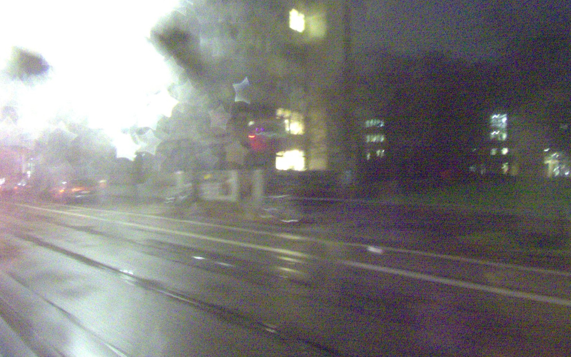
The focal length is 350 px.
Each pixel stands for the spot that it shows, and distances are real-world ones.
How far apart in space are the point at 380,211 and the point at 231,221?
574cm

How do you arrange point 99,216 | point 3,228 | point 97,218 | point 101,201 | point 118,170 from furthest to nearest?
point 118,170 → point 101,201 → point 99,216 → point 97,218 → point 3,228

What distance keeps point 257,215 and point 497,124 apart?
17.8 meters

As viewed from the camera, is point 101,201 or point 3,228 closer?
point 3,228

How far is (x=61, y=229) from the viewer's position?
32.7 ft

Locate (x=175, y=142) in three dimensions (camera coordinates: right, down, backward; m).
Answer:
(-12.06, -3.89, -37.64)

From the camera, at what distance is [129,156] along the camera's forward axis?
44531 mm

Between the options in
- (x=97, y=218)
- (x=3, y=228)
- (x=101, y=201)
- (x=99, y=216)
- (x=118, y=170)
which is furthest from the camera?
(x=118, y=170)

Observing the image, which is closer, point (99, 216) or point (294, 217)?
point (294, 217)

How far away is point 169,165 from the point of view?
39.6 m

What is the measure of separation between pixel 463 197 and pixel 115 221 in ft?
53.5

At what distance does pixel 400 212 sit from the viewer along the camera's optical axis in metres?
13.2

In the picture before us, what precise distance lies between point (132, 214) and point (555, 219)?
14949 mm

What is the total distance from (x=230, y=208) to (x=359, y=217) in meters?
4.75

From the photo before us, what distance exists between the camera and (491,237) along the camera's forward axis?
316 inches

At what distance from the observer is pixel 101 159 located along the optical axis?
5016cm

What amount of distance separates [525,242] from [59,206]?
868 inches

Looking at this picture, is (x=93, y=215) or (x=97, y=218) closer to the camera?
(x=97, y=218)

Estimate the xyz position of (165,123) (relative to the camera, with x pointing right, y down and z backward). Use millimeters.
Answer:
(-13890, -6171, -39338)

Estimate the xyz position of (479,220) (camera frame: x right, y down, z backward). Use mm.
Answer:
(5970, 1245, -11117)

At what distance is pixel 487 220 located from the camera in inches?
451

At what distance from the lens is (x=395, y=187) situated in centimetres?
2502

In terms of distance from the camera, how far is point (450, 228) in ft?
31.1
